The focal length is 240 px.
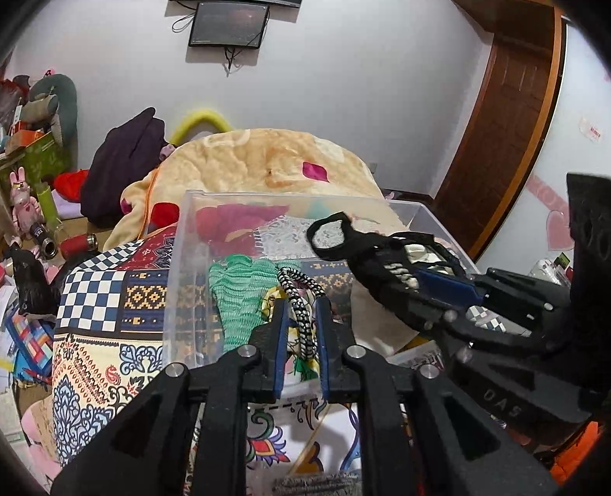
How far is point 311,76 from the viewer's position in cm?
117.6

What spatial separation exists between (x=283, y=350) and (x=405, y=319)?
0.07m

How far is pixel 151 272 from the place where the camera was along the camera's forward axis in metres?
0.20

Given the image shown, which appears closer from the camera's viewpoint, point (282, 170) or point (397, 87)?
point (282, 170)

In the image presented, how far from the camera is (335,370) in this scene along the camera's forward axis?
7.3 centimetres

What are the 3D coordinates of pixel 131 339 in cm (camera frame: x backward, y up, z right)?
(-14.6, -7.6, -14.4)

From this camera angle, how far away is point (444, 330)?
0.09m

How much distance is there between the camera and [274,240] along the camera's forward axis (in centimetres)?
23.1

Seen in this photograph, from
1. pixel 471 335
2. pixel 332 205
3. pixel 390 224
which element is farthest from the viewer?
pixel 390 224

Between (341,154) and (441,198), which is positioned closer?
(341,154)

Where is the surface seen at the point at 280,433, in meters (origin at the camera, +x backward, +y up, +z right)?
(-0.128, -0.129, -0.017)

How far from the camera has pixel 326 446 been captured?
0.12 meters

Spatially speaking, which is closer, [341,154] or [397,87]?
[341,154]

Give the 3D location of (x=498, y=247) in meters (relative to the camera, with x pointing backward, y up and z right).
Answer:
(-1.048, 0.002, 1.121)

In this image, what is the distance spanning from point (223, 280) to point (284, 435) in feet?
0.42

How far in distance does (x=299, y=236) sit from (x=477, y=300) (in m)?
0.17

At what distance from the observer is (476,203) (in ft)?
5.51

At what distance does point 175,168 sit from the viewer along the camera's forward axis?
565mm

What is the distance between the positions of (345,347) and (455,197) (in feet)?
7.78

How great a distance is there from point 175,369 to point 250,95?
1474 mm

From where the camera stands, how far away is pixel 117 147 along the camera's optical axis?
1.696 feet

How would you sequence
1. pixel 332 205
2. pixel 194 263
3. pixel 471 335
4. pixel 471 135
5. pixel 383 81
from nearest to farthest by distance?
pixel 471 335 < pixel 194 263 < pixel 332 205 < pixel 383 81 < pixel 471 135

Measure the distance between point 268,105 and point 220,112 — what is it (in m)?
0.29
